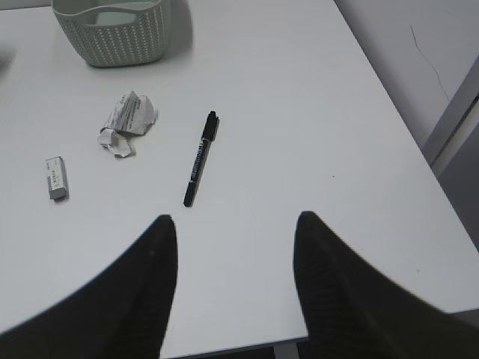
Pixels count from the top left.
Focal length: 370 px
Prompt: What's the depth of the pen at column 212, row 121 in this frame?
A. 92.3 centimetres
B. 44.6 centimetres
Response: B

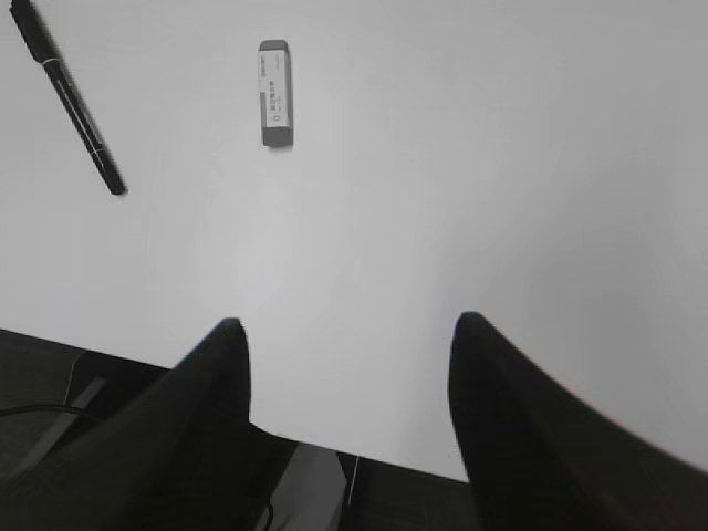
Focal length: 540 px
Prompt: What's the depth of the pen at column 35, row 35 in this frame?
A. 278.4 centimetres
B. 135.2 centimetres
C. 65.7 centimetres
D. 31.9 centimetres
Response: D

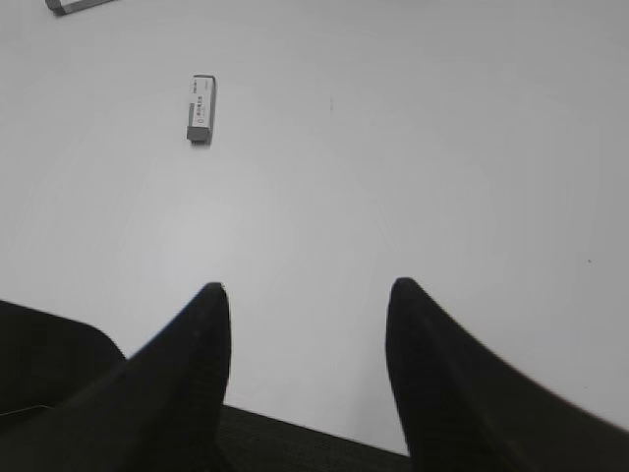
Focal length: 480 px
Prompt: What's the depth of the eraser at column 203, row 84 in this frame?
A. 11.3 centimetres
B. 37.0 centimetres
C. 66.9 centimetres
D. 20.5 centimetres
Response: B

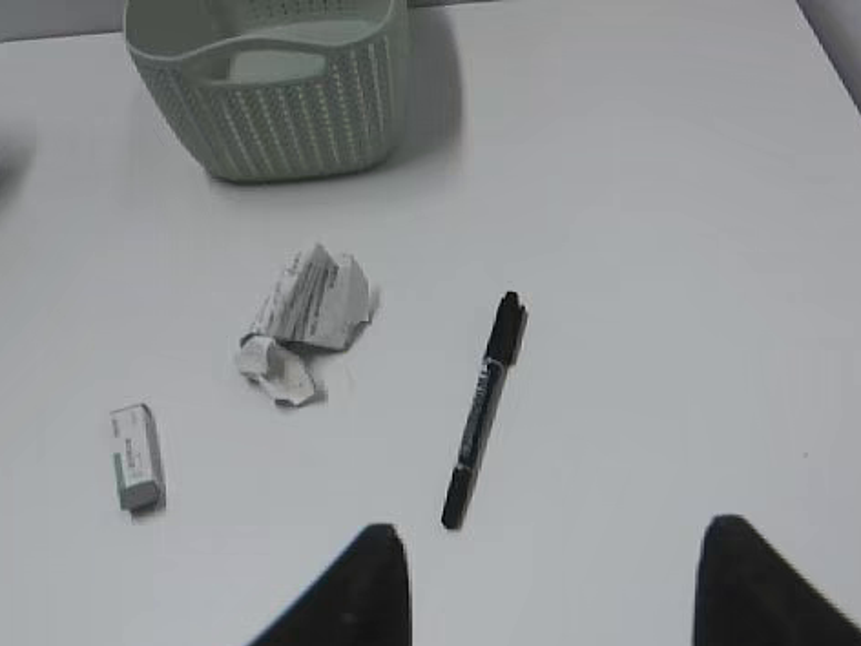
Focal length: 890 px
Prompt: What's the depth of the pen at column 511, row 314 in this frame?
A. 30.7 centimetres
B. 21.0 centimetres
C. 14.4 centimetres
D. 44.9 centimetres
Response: D

